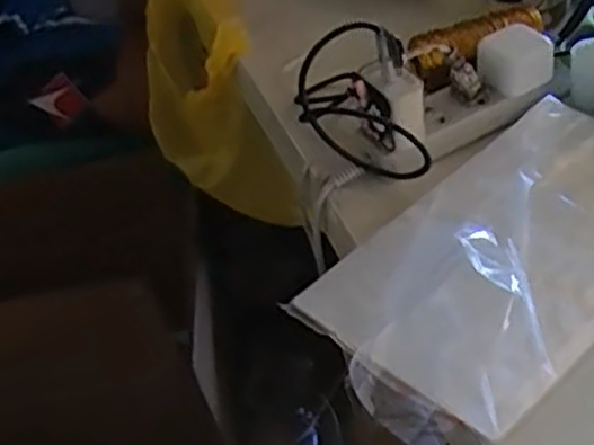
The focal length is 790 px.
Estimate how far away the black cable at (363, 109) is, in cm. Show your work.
Opposite edges: (367, 22), (367, 173)
True span: about 9.8 cm
Span in the image = 173 - 22 = 151 px
Distance = focal length * true span / span in the image = 790 * 9.8 / 151 = 51.3 cm
